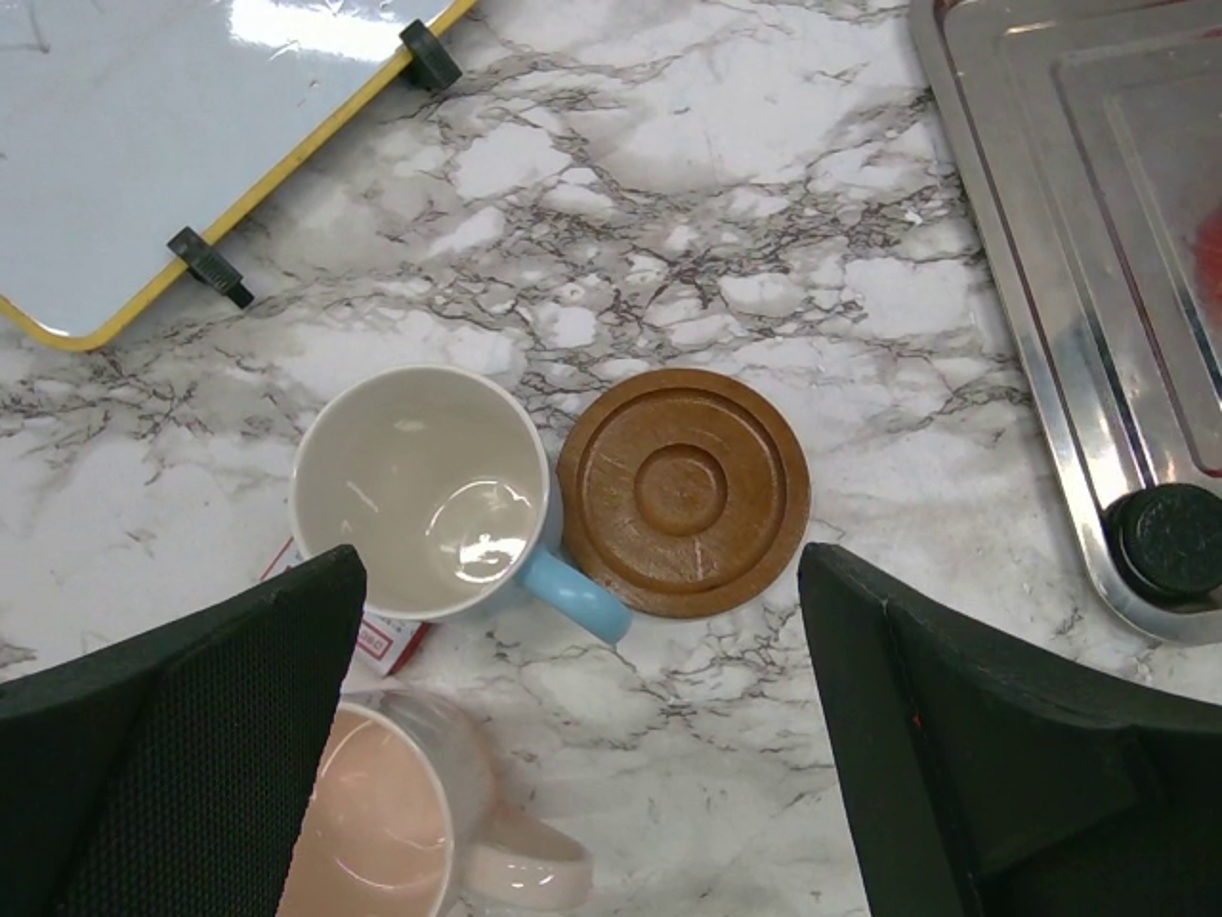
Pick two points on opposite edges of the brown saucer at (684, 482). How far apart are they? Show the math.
True size: about 10.9 cm
Edges: (672, 369), (698, 618)
Size in the image = sqrt((698 - 672)^2 + (618 - 369)^2) = 250 px
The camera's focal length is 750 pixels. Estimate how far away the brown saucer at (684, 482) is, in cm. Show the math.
Depth = focal length * true size / size in the image = 750 * 10.9 / 250 = 32.7 cm
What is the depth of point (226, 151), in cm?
33.9
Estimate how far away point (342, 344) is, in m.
0.357
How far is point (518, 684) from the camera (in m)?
0.316
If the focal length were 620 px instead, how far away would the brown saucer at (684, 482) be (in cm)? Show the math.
Depth = focal length * true size / size in the image = 620 * 10.9 / 250 = 27.0 cm
